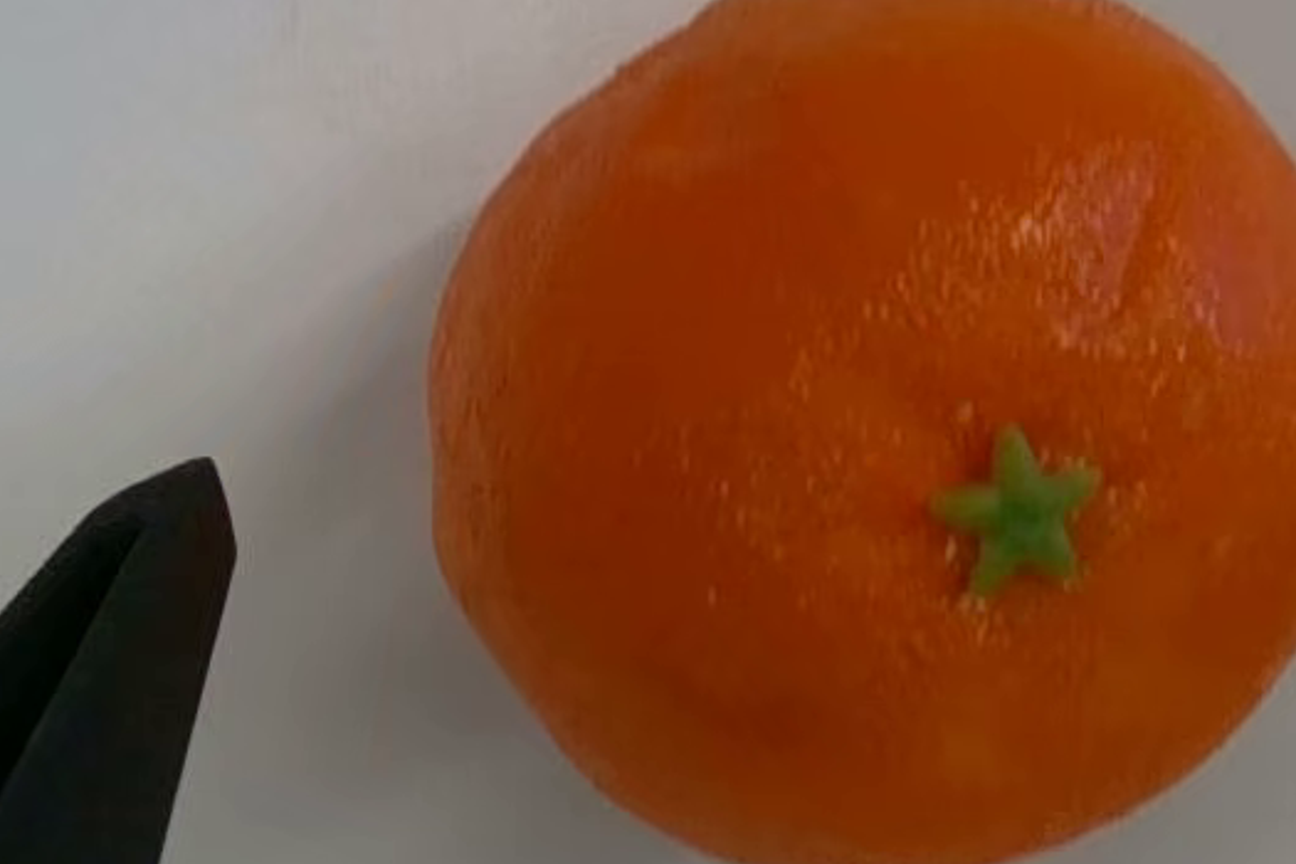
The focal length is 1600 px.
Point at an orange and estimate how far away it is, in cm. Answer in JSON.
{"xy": [899, 378], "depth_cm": 10.3}
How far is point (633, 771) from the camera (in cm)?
12.0
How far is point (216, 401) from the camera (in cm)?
16.6
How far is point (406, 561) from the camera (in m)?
0.173
